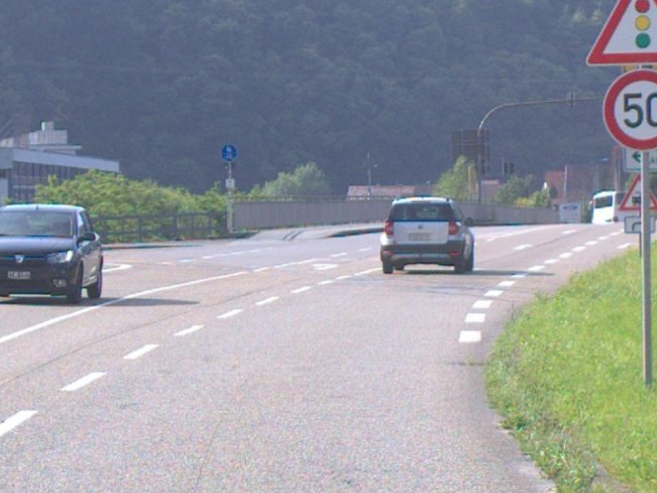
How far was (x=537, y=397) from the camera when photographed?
24795 mm

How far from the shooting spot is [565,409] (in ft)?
73.1

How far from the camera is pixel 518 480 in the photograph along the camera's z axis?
58.2ft

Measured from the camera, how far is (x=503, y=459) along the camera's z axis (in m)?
19.1

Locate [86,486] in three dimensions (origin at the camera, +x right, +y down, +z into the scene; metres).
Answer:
(-1.23, 1.22, 16.79)

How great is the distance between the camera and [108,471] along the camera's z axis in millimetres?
17828

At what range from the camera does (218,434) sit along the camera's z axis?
20663 mm

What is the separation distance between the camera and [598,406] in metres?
21.8

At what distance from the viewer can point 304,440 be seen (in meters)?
20.3

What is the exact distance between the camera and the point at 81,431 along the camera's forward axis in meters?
20.9

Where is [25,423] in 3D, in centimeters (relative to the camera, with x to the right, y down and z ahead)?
(-197, 114, 2136)

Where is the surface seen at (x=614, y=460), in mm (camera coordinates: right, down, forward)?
(1576, 1177, 18242)
